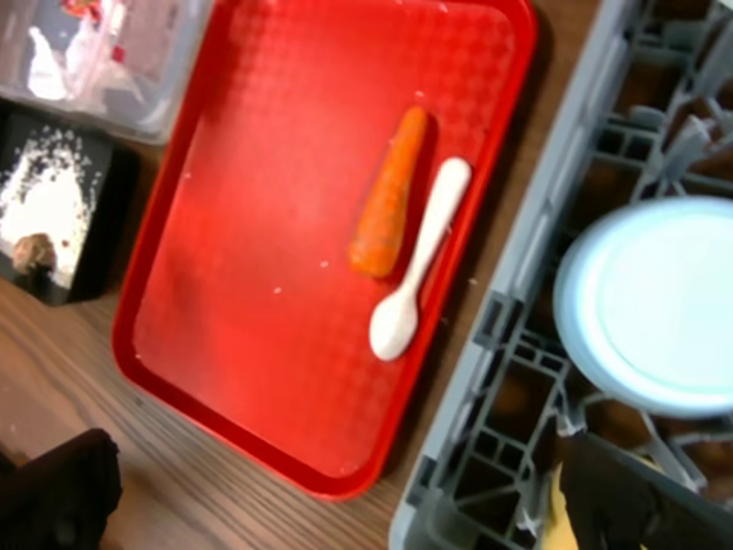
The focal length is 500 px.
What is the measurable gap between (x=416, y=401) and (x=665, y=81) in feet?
0.882

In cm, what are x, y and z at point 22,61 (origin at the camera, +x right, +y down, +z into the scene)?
(-42.0, -26.0, 57.4)

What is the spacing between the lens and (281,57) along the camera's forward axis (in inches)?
17.30

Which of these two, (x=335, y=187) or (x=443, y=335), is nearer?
(x=443, y=335)

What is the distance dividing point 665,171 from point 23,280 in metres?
0.600

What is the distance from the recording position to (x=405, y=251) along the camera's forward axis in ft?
1.251

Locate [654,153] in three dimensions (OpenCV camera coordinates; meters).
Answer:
(0.175, -0.074, 0.310)

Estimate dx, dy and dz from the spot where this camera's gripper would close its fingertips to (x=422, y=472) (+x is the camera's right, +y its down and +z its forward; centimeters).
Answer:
(3.6, 7.3, 17.6)

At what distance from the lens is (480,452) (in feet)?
1.108

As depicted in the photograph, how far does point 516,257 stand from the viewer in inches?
10.16

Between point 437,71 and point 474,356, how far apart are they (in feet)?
0.766

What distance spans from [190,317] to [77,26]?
0.357 m

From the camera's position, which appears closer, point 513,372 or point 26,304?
point 513,372

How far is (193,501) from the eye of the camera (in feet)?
1.442

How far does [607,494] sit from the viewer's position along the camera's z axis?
0.269 ft

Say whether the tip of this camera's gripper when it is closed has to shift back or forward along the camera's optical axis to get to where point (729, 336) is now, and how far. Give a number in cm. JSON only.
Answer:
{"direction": "forward", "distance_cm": 13.2}

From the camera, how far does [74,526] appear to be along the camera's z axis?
0.079 m

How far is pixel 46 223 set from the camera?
541mm

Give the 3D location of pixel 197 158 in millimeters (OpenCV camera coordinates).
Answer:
(-163, -112, 467)

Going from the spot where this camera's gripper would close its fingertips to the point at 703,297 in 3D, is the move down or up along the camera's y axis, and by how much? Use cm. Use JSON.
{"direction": "up", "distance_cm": 2.5}

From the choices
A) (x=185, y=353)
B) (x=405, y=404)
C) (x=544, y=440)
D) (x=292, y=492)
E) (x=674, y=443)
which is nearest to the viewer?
(x=674, y=443)

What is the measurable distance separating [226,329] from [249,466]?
0.395ft

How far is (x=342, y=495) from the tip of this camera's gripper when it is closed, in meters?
0.303

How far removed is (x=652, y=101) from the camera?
32.4cm

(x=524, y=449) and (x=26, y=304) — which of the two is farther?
(x=26, y=304)

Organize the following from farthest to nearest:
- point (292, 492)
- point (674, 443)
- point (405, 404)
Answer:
point (292, 492) → point (405, 404) → point (674, 443)

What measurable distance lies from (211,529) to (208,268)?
23.3 cm
